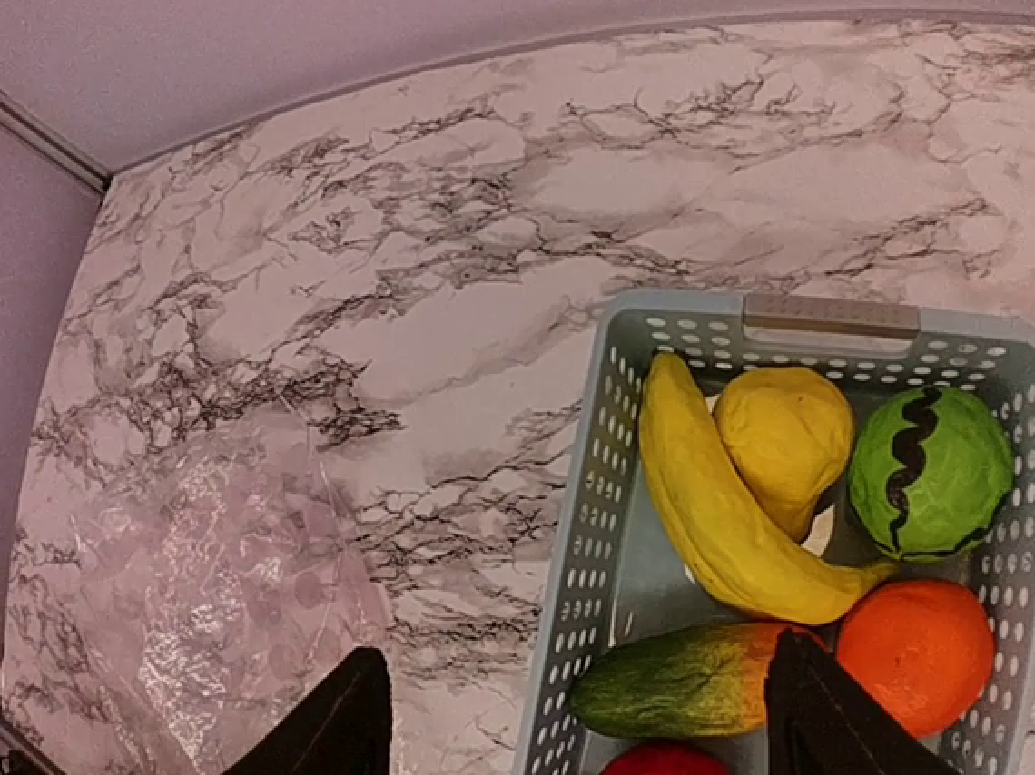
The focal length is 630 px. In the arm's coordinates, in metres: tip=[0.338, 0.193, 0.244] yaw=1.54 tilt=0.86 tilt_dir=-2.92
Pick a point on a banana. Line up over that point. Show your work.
Banana: at (718, 512)
Where the gripper would land: (696, 617)
Offset right in the picture ≈ 0.018 m
Offset up in the picture ≈ 0.047 m
Picture right, in the arm's axes = (cos(yaw), sin(yaw)) = (cos(1.54), sin(1.54)) = (0.031, 1.000)
Picture up, in the arm's axes = (-sin(yaw), cos(yaw)) = (-1.000, 0.031)
Move = offset right × picture right + offset up × picture up = 0.018 × (0.031, 1.000) + 0.047 × (-1.000, 0.031) = (-0.046, 0.019) m
New position = tip + move = (0.338, 0.193) + (-0.046, 0.019) = (0.292, 0.212) m
Distance to move = √((-0.046)² + 0.019²) = 0.050 m
Lined up before the move (within 0.02 m)? 0.050 ≥ 0.02, so no
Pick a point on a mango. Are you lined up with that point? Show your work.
Mango: at (681, 683)
Where the gripper would land: (696, 617)
Offset right in the picture ≈ -0.002 m
Offset up in the picture ≈ -0.027 m
Picture right, in the arm's axes = (cos(yaw), sin(yaw)) = (cos(1.54), sin(1.54)) = (0.031, 1.000)
Picture up, in the arm's axes = (-sin(yaw), cos(yaw)) = (-1.000, 0.031)
Move = offset right × picture right + offset up × picture up = -0.002 × (0.031, 1.000) + (-0.027) × (-1.000, 0.031) = (0.027, -0.003) m
New position = tip + move = (0.338, 0.193) + (0.027, -0.003) = (0.365, 0.190) m
Distance to move = √(0.027² + (-0.003)²) = 0.027 m
Lined up (within 0.02 m)? 0.027 ≥ 0.02, so no
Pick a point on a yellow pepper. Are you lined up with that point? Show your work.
Yellow pepper: at (785, 438)
Where the gripper would land: (696, 617)
Offset right in the picture ≈ 0.050 m
Offset up in the picture ≈ 0.076 m
Picture right, in the arm's axes = (cos(yaw), sin(yaw)) = (cos(1.54), sin(1.54)) = (0.031, 1.000)
Picture up, in the arm's axes = (-sin(yaw), cos(yaw)) = (-1.000, 0.031)
Move = offset right × picture right + offset up × picture up = 0.050 × (0.031, 1.000) + 0.076 × (-1.000, 0.031) = (-0.074, 0.052) m
New position = tip + move = (0.338, 0.193) + (-0.074, 0.052) = (0.264, 0.245) m
Distance to move = √((-0.074)² + 0.052²) = 0.090 m
Lined up (within 0.02 m)? 0.090 ≥ 0.02, so no
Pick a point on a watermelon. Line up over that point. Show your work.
Watermelon: at (930, 469)
Where the gripper would land: (696, 617)
Offset right in the picture ≈ 0.108 m
Offset up in the picture ≈ 0.052 m
Picture right, in the arm's axes = (cos(yaw), sin(yaw)) = (cos(1.54), sin(1.54)) = (0.031, 1.000)
Picture up, in the arm's axes = (-sin(yaw), cos(yaw)) = (-1.000, 0.031)
Move = offset right × picture right + offset up × picture up = 0.108 × (0.031, 1.000) + 0.052 × (-1.000, 0.031) = (-0.049, 0.110) m
New position = tip + move = (0.338, 0.193) + (-0.049, 0.110) = (0.289, 0.303) m
Distance to move = √((-0.049)² + 0.110²) = 0.120 m
Lined up before the move (within 0.02 m)? 0.120 ≥ 0.02, so no
